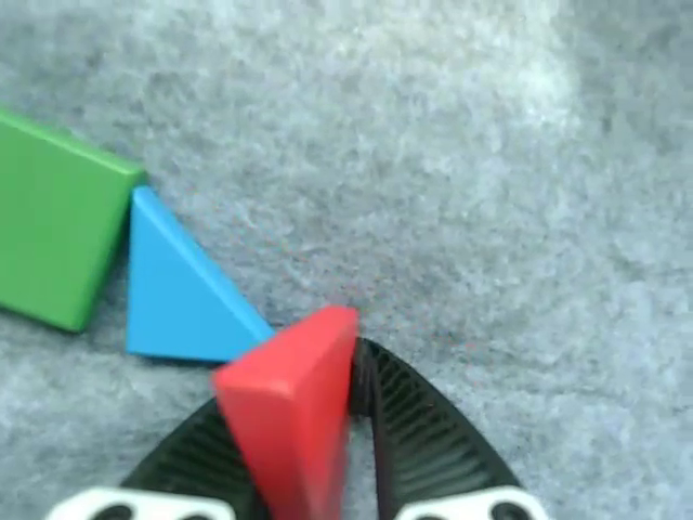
farther from camera (the point at (610,489) vs the blue triangle at (179,293))	The point at (610,489).
farther from viewpoint the green square at (54,221) vs the point at (620,242)	The point at (620,242).
distance to the point at (533,320) minus distance to the point at (125,126)	0.020 m.
the green square at (54,221) / the point at (125,126) distance	0.022 m.
closer to viewer the point at (668,229) vs the point at (75,431)	The point at (75,431).
the point at (533,320) ↔ the blue triangle at (179,293) distance	0.076 m.
the point at (127,143) z-depth	0.091 m.
